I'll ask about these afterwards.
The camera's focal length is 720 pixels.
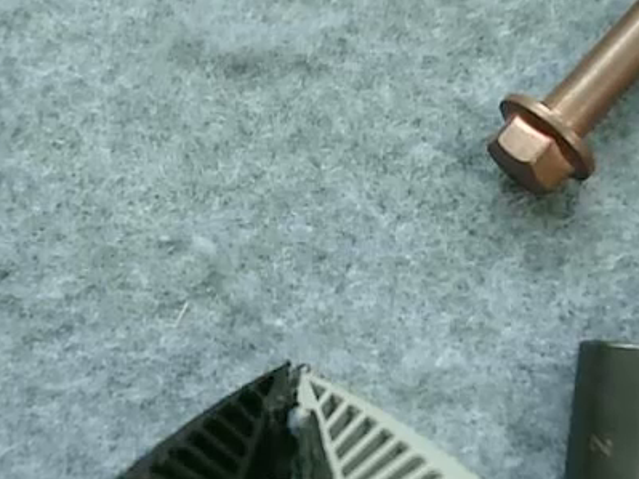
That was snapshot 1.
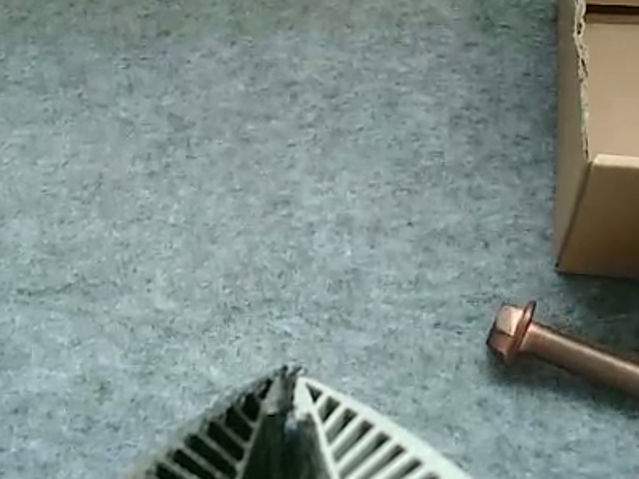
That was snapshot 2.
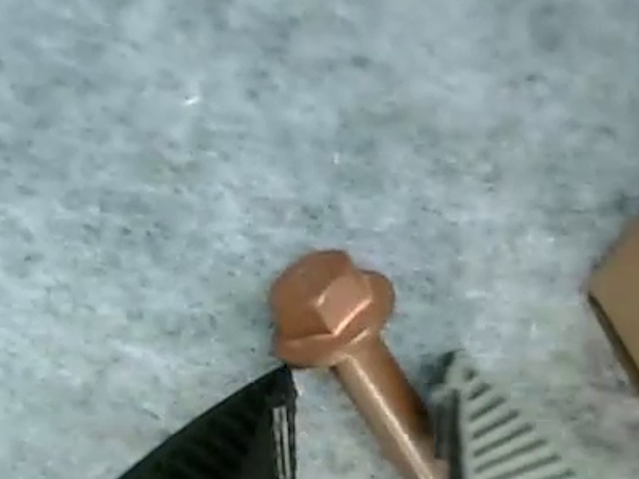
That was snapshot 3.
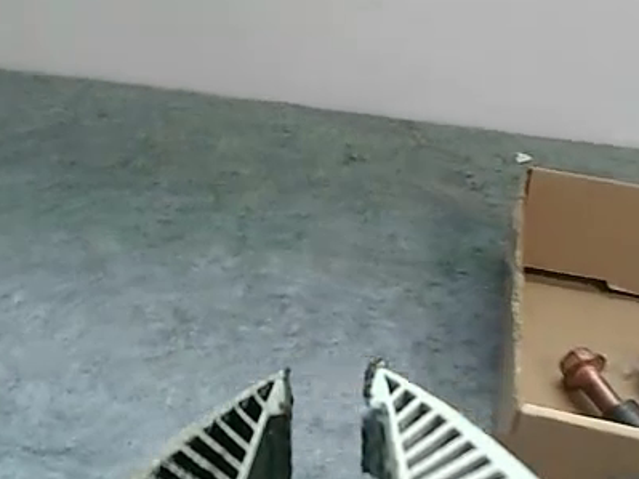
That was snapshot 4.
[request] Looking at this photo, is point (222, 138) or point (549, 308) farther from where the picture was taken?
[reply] point (222, 138)
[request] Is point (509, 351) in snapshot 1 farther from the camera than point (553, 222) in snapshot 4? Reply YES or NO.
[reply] NO
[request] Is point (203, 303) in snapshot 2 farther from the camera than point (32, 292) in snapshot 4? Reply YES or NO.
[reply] NO
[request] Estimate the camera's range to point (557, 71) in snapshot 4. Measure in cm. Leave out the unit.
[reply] 45.8
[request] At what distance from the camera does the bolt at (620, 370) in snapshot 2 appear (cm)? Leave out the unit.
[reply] 20.1
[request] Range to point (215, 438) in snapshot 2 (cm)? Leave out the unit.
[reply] 11.2
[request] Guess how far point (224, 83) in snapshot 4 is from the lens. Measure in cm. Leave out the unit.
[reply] 50.1
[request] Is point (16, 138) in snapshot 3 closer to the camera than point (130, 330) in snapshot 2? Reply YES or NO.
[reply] YES
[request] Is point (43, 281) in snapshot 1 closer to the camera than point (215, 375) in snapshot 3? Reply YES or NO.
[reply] NO
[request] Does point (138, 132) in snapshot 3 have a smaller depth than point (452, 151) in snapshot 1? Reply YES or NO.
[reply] YES
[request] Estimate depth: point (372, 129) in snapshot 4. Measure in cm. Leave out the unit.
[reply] 47.8
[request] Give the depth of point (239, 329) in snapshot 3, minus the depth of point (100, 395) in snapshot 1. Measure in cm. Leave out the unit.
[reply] -2.2
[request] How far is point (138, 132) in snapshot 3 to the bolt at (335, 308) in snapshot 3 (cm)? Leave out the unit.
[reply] 4.0
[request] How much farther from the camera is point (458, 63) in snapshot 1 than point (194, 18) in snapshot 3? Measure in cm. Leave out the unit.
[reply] 4.2
